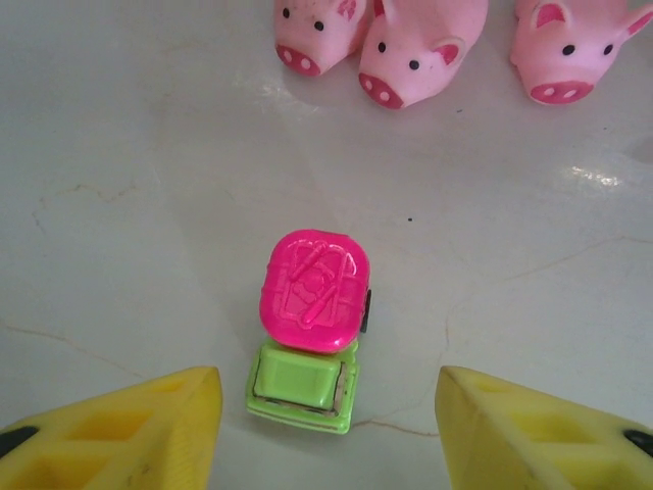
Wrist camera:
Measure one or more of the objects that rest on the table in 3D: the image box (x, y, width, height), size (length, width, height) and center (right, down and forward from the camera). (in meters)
green toy truck: [246, 230, 125, 204], [0.048, 0.027, 0.034], [-0.003, 0.023, 0.107] m

